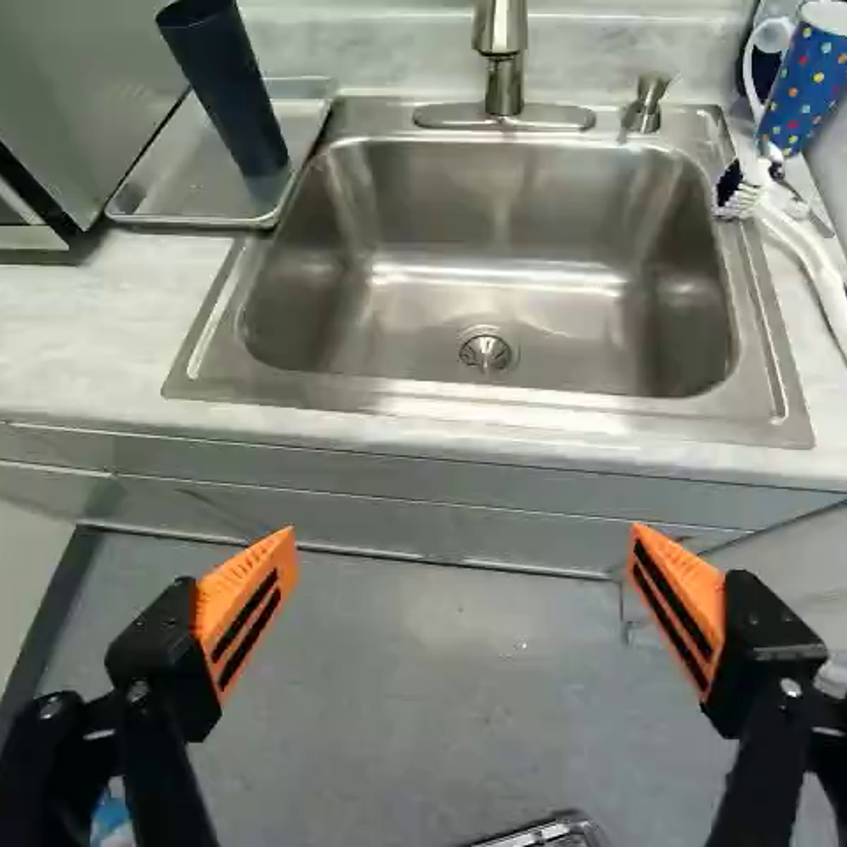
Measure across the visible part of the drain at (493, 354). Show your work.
True size ≈ 8.7 cm
Endpoints: (465, 340), (511, 363)
Size in pixels = sqrt((511 - 465)^2 + (363 - 340)^2) = 51 px
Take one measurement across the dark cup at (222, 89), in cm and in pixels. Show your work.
True size ≈ 7.3 cm
Endpoints: (201, 100), (258, 72)
Size in pixels = sqrt((258 - 201)^2 + (100 - 72)^2) = 64 px
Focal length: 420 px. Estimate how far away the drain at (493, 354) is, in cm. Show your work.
Depth = focal length * true size / size in pixels = 420 * 8.7 / 51 = 71.6 cm
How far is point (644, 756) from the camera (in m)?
0.987
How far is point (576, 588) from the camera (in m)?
1.146
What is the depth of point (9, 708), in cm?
103.4
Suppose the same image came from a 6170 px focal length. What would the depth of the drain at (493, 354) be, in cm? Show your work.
Depth = focal length * true size / size in pixels = 6170 * 8.7 / 51 = 1052.5 cm
